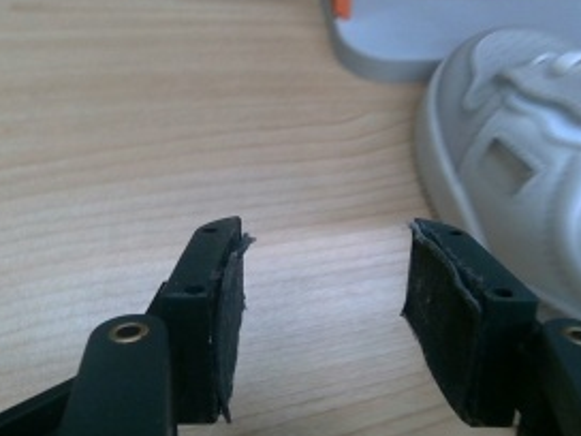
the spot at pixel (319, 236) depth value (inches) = 6.6
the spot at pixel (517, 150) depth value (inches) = 5.2
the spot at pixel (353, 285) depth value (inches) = 6.2
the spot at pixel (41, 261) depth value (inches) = 6.0
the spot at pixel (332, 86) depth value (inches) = 8.4
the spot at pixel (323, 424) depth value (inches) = 5.2
